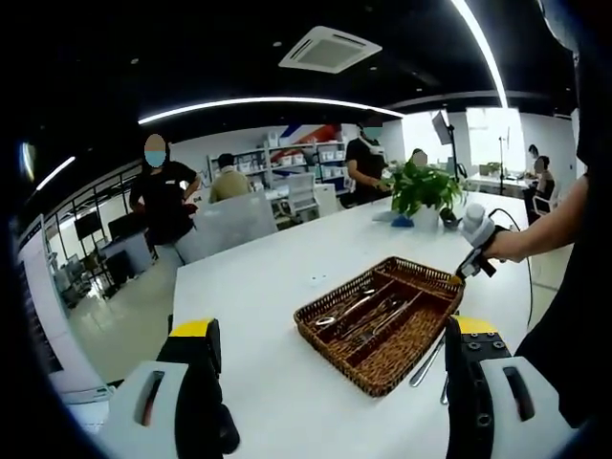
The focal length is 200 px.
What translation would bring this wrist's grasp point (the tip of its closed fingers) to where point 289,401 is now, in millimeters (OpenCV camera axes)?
(-56, 221, 119)

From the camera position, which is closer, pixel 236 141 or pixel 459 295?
pixel 459 295

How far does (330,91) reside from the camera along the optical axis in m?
3.701

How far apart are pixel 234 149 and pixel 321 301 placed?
5777 millimetres

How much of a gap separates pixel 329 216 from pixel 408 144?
5.408m

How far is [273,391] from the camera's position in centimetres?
26.1

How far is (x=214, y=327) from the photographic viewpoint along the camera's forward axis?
0.094 metres

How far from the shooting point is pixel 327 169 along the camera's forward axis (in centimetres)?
545.6

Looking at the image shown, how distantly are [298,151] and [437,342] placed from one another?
5972mm

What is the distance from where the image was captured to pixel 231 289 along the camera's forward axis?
60.6 cm

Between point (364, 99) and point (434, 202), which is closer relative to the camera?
point (434, 202)

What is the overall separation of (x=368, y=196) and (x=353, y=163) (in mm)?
326

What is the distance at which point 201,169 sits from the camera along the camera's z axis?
465.3 centimetres

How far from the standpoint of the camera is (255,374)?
0.297 m

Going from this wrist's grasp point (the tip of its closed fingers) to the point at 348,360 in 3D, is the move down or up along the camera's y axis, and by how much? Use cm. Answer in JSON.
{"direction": "down", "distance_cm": 16.0}

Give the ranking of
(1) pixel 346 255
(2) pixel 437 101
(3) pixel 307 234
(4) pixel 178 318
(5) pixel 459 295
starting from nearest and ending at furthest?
(5) pixel 459 295
(4) pixel 178 318
(1) pixel 346 255
(3) pixel 307 234
(2) pixel 437 101

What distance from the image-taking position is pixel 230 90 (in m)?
2.609

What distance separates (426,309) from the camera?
40.1 cm

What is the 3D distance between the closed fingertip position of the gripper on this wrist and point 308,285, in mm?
478

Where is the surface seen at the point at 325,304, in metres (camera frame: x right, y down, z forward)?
(0.001, 0.165, 0.462)

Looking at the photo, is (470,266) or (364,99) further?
(364,99)

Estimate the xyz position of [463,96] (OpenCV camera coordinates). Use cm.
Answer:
(325.7, -328.7, 303.4)

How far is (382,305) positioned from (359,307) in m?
0.071

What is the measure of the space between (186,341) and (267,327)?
0.399 meters

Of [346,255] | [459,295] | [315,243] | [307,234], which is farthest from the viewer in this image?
[307,234]

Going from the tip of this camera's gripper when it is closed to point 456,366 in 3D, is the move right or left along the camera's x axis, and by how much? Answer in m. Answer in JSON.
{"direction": "right", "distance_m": 0.059}

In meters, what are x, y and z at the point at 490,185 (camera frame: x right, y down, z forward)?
(2.791, -0.837, 2.488)
